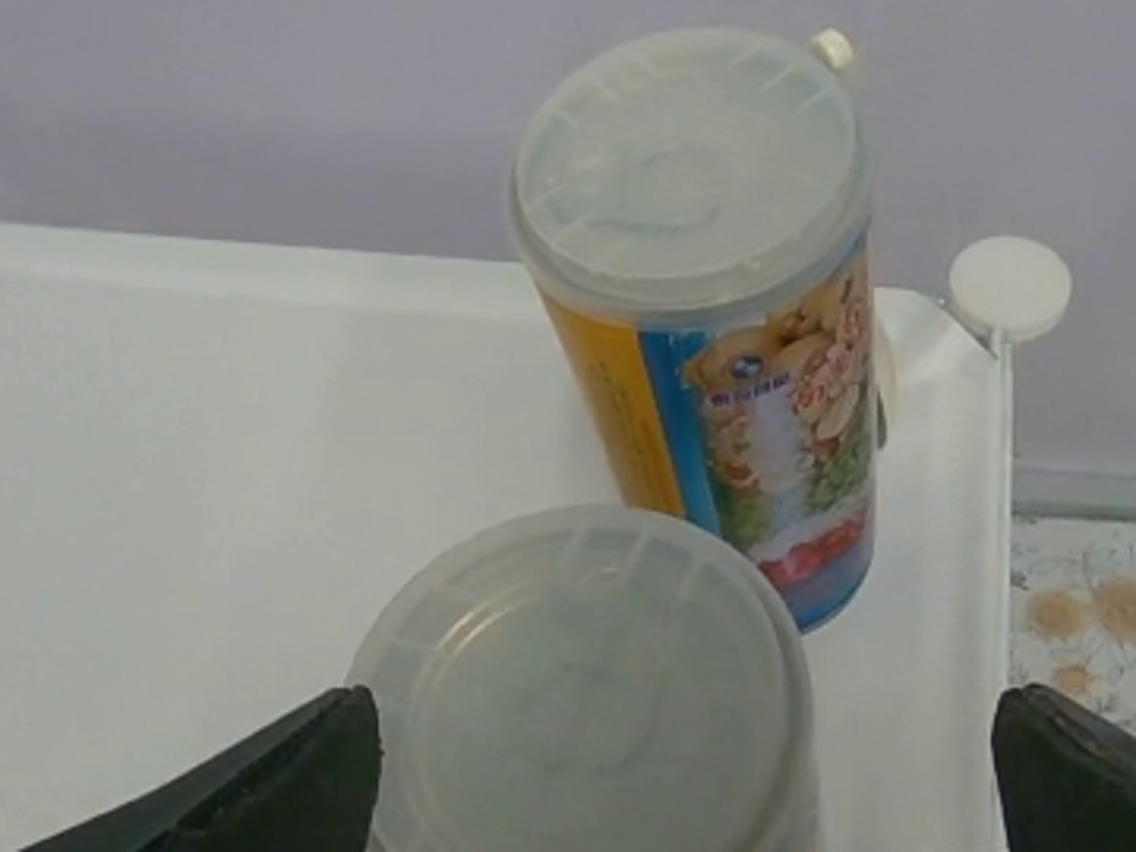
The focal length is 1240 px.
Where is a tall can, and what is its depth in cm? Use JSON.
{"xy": [692, 175], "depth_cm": 21.3}
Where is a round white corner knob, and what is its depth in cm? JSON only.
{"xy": [1008, 282], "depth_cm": 36.3}
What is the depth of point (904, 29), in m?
0.467
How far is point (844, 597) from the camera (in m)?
0.318
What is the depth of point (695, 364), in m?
0.216
